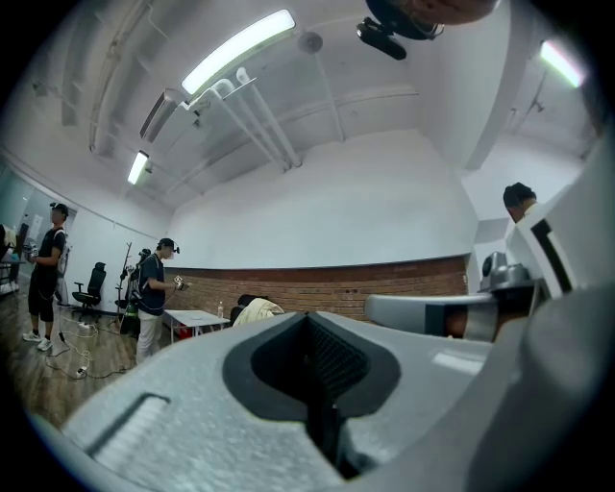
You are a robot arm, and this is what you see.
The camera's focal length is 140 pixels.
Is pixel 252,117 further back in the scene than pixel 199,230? No.
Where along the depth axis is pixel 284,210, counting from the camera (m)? About 1.71 m.
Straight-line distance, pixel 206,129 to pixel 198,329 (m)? About 2.34 m.
